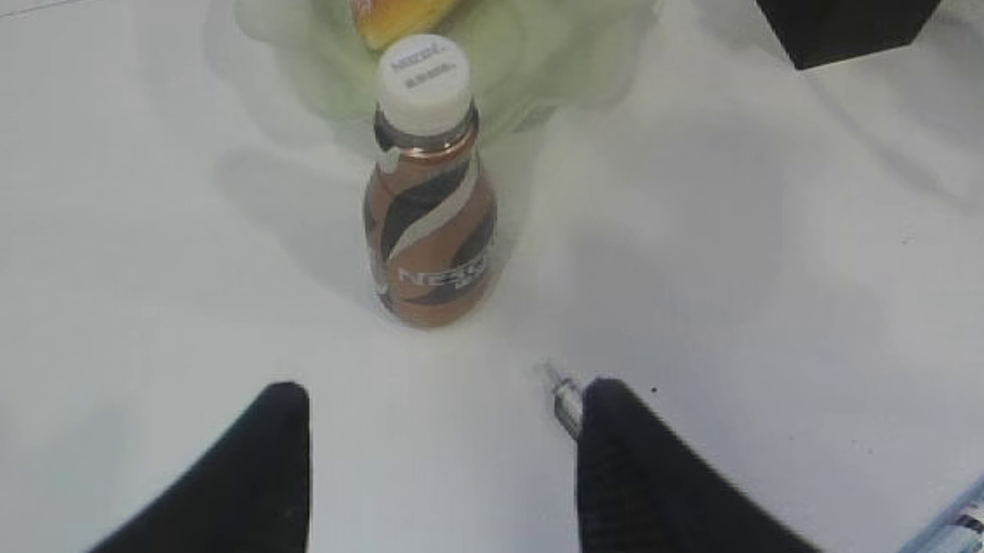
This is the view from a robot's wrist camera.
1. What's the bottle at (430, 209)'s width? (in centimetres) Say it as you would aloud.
Five centimetres.
